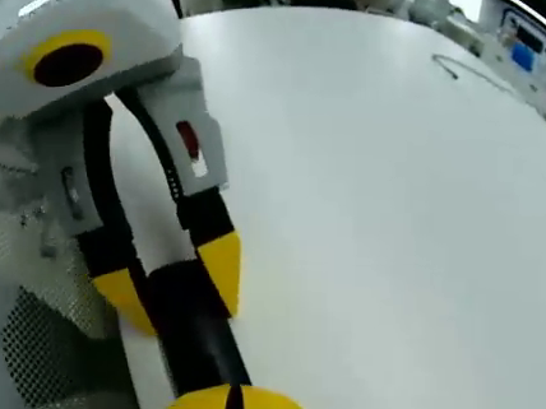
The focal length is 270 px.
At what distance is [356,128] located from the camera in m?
0.260

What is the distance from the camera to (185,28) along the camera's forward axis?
1.632 feet

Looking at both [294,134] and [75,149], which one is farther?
[294,134]

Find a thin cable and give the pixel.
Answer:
(480, 68)

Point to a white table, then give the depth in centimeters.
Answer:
(408, 246), 18.0 centimeters

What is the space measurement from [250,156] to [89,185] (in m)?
0.141

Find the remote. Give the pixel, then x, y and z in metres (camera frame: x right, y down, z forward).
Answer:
[191, 333], at (-0.040, 0.065, 0.121)

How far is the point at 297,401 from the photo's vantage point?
4.61 inches

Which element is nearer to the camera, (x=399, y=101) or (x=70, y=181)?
(x=70, y=181)

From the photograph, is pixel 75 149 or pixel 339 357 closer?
pixel 75 149

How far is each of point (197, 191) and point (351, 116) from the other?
0.706ft

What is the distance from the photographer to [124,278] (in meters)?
0.111

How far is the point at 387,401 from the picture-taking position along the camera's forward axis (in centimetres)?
11.7

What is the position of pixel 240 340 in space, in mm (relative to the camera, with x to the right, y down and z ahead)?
(-17, 76, 137)

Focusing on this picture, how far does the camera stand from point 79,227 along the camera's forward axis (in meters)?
0.102

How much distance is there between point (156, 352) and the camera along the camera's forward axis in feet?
0.418

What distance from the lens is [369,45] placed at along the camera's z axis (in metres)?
0.454

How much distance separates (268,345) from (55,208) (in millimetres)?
135

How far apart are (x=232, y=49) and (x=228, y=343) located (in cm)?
42.4

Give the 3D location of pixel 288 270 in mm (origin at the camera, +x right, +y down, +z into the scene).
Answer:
(10, 41, 165)
